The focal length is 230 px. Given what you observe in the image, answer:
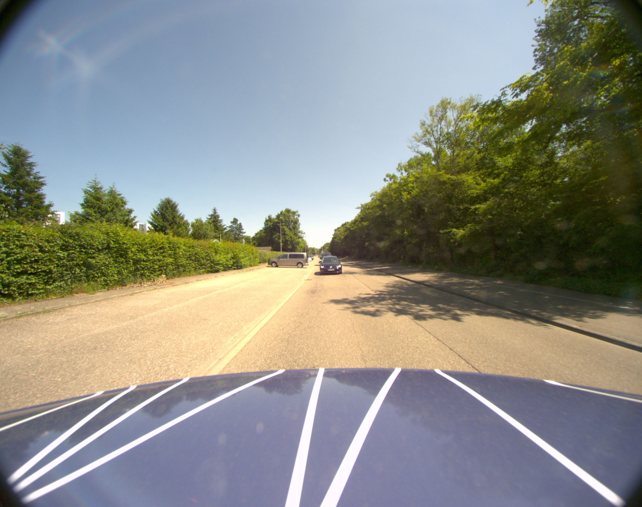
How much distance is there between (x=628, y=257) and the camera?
8561 mm

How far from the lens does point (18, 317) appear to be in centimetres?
551

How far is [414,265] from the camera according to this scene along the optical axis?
2421 centimetres

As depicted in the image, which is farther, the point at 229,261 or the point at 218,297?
the point at 229,261

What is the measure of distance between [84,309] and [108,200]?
29.9 metres

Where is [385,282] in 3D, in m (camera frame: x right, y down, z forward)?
(3.62, 1.52, 13.01)

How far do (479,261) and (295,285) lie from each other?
43.3ft

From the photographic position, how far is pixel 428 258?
76.9 ft

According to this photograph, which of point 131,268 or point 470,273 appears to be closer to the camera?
point 131,268

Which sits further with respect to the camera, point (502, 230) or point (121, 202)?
point (121, 202)

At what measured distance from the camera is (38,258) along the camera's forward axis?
6.69 metres

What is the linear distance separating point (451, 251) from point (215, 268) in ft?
67.7

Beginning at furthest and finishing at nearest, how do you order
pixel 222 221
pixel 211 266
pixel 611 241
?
pixel 222 221
pixel 211 266
pixel 611 241

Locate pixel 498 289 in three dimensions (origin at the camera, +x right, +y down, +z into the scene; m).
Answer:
(7.27, 1.39, 9.30)

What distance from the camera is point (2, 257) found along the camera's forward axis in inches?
235

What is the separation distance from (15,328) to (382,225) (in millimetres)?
35317

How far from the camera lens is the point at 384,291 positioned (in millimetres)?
9761

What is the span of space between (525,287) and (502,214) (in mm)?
7494

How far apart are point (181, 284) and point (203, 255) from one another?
4174 mm

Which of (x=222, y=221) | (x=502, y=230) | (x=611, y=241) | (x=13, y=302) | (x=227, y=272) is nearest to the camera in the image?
(x=13, y=302)

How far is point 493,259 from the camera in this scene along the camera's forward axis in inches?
544

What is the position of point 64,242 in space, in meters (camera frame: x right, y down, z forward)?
(-8.44, -0.43, 7.37)

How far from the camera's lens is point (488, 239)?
15.0 m
